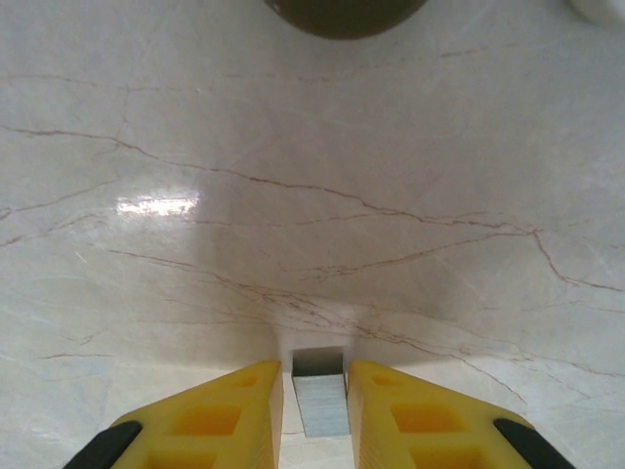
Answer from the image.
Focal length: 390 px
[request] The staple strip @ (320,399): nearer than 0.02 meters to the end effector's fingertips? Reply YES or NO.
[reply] YES.
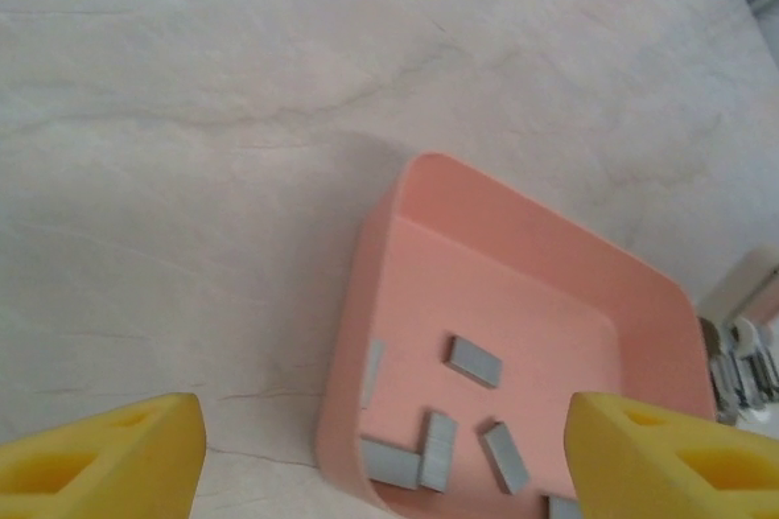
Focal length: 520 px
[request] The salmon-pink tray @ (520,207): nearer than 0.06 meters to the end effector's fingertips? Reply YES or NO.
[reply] NO.
